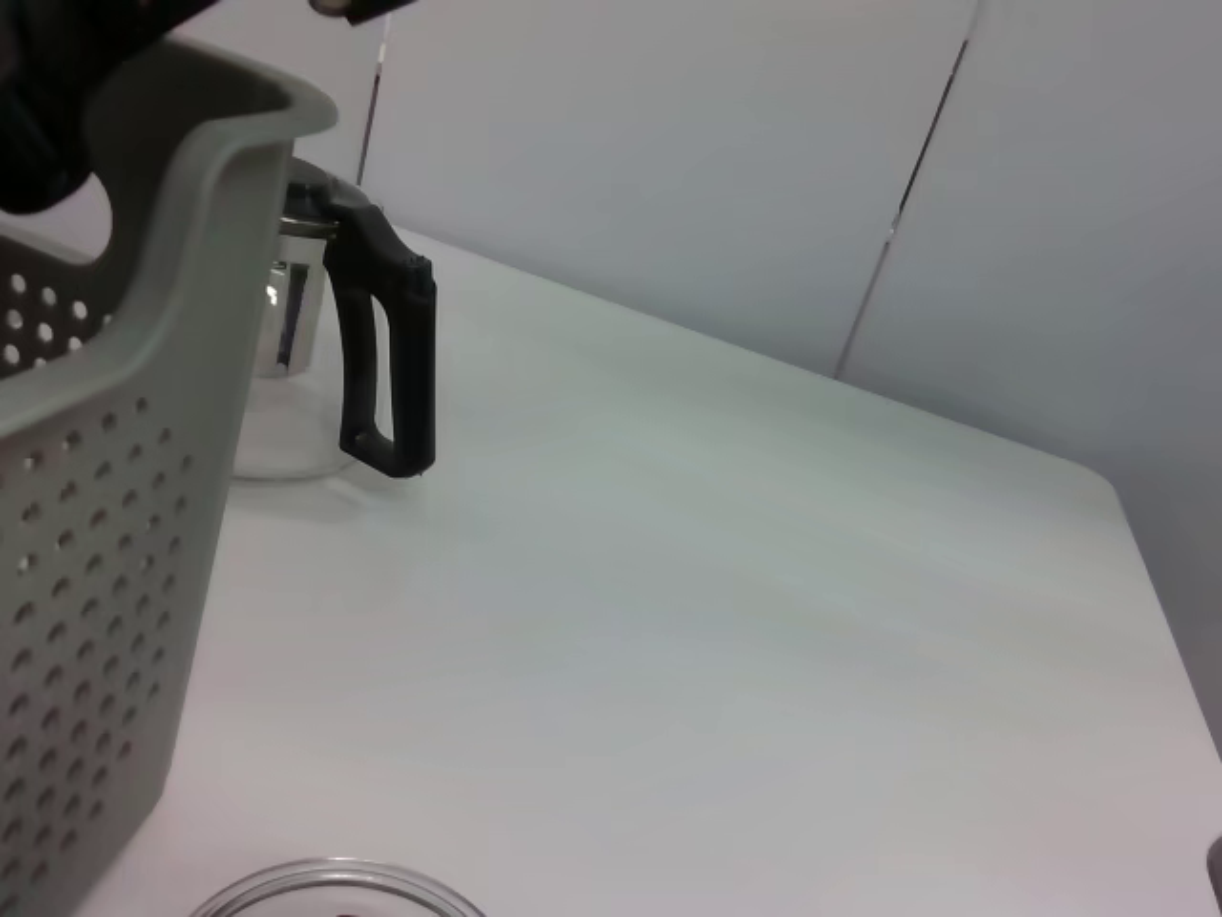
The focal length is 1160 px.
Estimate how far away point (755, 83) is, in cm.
79.9
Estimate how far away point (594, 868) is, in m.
0.344
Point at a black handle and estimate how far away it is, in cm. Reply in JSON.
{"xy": [371, 266], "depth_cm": 45.1}
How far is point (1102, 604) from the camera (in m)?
0.610
